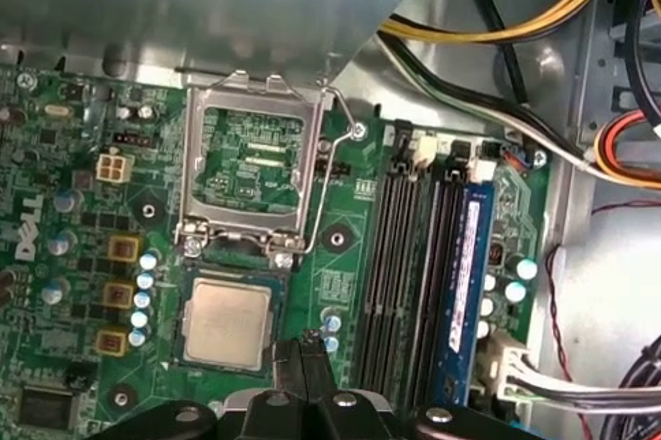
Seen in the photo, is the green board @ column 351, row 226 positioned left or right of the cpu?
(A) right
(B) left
(A) right
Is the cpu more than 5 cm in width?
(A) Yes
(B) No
(B) No
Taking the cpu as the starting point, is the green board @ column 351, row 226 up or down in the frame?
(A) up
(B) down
(A) up
